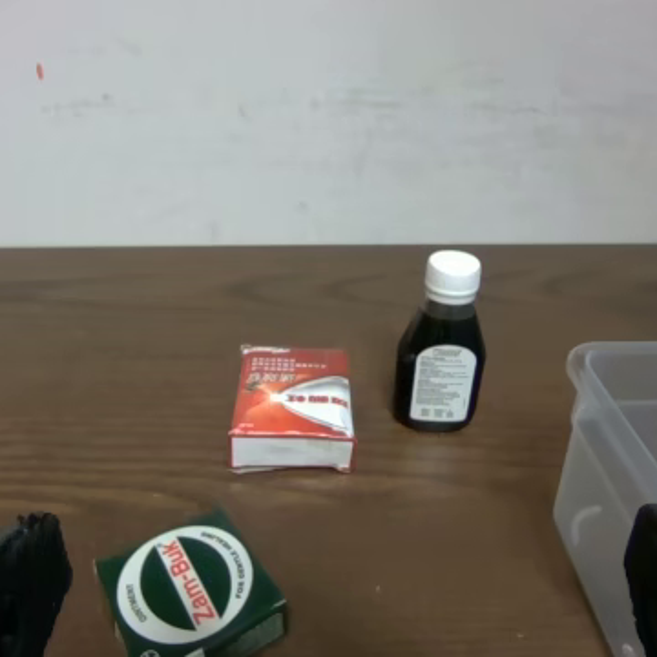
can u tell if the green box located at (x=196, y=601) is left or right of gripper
Left

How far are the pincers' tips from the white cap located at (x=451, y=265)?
About 25.1 cm

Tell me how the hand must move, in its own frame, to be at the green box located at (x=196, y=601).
Left 5.5 cm, down 13.2 cm, forward 9.6 cm

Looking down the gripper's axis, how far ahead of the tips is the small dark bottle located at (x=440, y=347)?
About 23.1 cm

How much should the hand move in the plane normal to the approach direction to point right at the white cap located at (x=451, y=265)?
Right 6.6 cm, down 4.0 cm

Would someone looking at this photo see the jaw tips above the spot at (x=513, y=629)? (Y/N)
Y

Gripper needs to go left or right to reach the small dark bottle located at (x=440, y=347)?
Right

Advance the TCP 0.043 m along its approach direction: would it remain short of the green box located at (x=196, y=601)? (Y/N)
Y

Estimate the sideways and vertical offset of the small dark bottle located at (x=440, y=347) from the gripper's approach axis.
Right 6.2 cm, down 8.7 cm

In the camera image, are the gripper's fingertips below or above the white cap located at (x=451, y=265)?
Below

